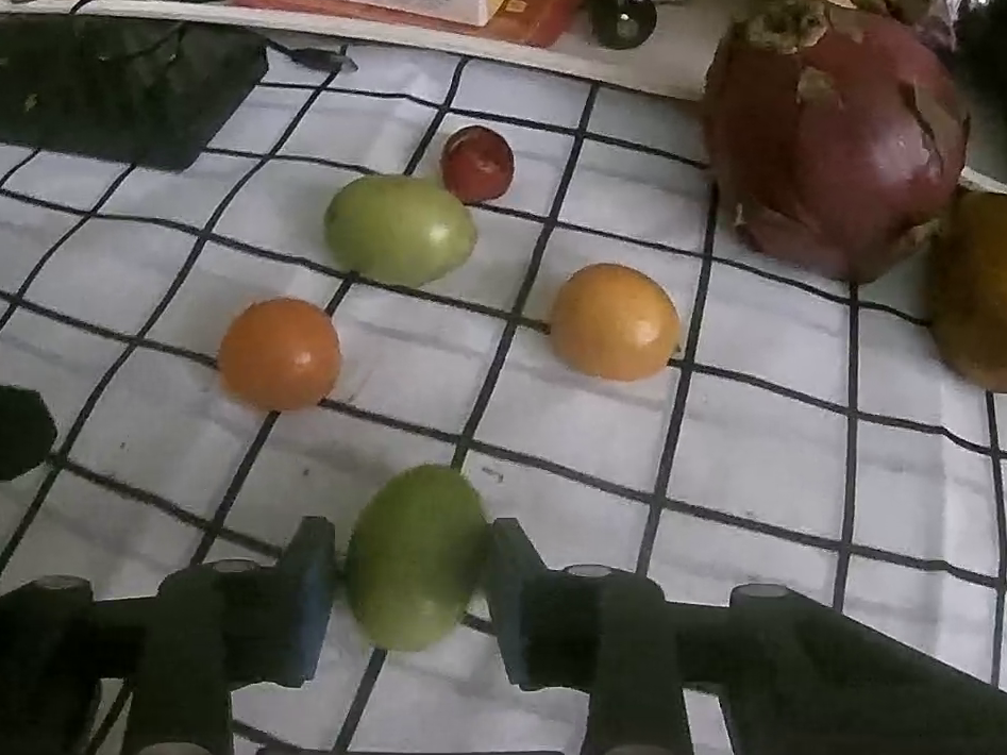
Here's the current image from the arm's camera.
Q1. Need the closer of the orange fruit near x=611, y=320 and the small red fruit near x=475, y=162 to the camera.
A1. The orange fruit

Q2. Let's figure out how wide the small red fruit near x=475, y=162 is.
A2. 0.021 metres

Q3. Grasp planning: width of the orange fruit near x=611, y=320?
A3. 0.031 metres

